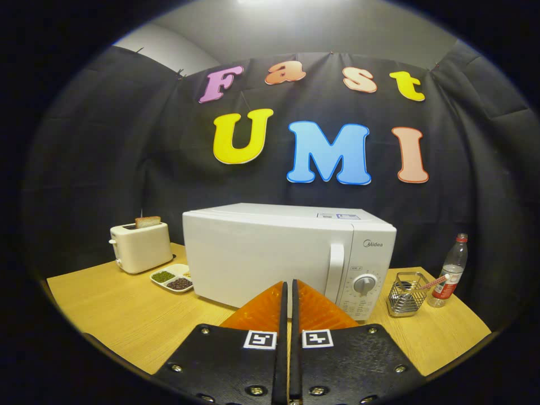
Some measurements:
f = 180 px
In this picture, how far from the camera is the microwave at pixel (286, 250), in centimetres? Round it. Spell it out. -> Twenty-eight centimetres.
How far into the scene is the handle at pixel (334, 270), counting from the camera, in centimetres? Round it. Spell it out. -> Twenty-four centimetres.
Which is farther out, the spot at pixel (294, 170) or the spot at pixel (194, 91)? -> The spot at pixel (194, 91).
camera to the spot at pixel (181, 89) distance pls
Answer in centimetres. Round it. Spell it out. -> Ninety-three centimetres.
So how far away from us is the spot at pixel (164, 312) in this picture, in centimetres? Round it. Spell it out. -> Twenty-eight centimetres.
Now determine: the spot at pixel (365, 178) or the spot at pixel (186, 198), which is farther from the camera? -> The spot at pixel (186, 198).
Give the depth of the spot at pixel (362, 307) relative to the camera. Answer in centimetres. Round it. Spell it out. -> Twenty-five centimetres.
